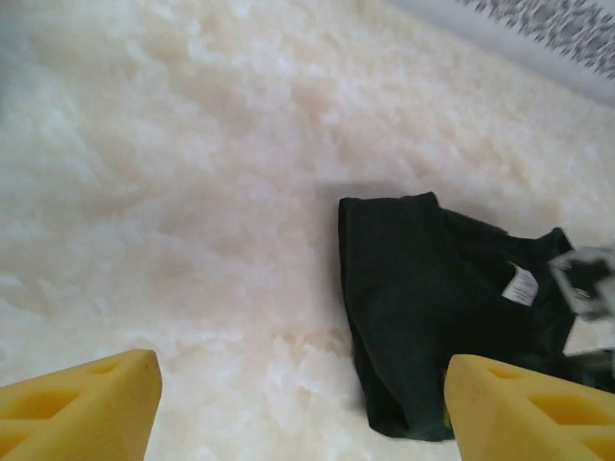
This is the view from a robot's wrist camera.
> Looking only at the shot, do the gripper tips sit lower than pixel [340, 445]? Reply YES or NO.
NO
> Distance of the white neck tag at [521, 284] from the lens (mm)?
267mm
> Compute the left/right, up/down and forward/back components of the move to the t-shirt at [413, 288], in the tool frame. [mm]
73mm right, then 72mm down, then 143mm forward
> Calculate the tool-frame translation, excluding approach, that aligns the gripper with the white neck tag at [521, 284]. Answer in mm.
155mm right, then 78mm down
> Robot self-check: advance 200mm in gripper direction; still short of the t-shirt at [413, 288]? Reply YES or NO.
NO
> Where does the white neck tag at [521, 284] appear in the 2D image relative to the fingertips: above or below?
above
